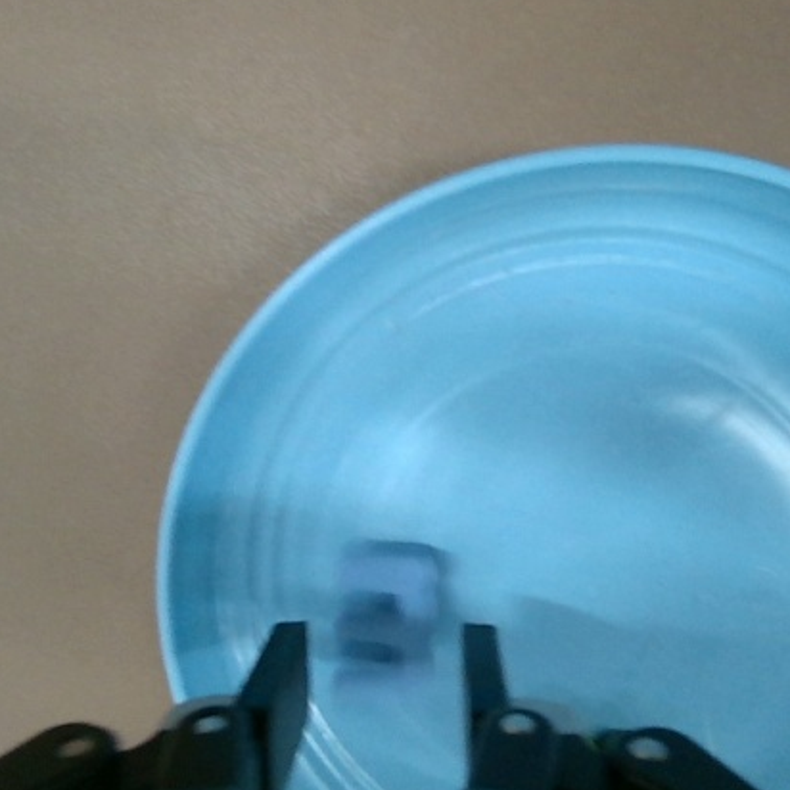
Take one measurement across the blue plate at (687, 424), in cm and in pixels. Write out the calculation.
Physical size ≈ 13.1 cm
Edges: (597, 148), (597, 725)
Size in pixels = 725 − 148 = 577 px
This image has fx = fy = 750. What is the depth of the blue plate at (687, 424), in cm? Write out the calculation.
Depth = focal length × physical size ÷ size in pixels = 750 × 13.1 ÷ 577 = 17.0 cm
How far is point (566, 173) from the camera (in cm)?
14.9
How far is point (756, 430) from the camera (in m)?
0.17
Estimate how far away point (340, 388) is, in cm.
16.8
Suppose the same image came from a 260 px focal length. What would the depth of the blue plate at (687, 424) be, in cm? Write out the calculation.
Depth = focal length × physical size ÷ size in pixels = 260 × 13.1 ÷ 577 = 5.9 cm
